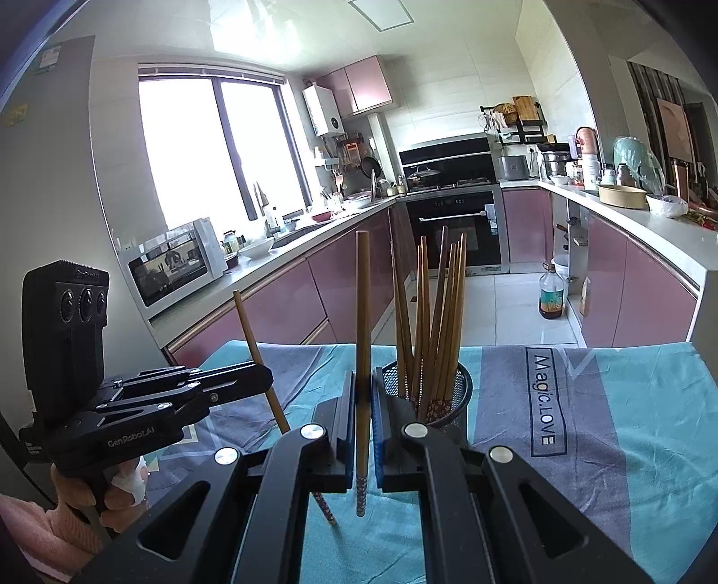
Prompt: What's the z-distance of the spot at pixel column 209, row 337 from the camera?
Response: 0.74 meters.

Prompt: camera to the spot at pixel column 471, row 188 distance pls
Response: 1.90 meters.

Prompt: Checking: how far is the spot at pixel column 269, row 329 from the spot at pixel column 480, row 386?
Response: 0.81 meters.

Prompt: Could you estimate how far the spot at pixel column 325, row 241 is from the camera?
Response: 1.31 meters.

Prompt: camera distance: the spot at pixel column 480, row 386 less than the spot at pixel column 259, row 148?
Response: Yes.

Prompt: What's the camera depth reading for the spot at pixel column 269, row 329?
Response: 0.96 meters.

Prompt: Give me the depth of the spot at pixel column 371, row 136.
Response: 2.42 meters.

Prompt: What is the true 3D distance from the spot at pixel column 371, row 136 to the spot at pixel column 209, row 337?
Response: 2.57 meters.

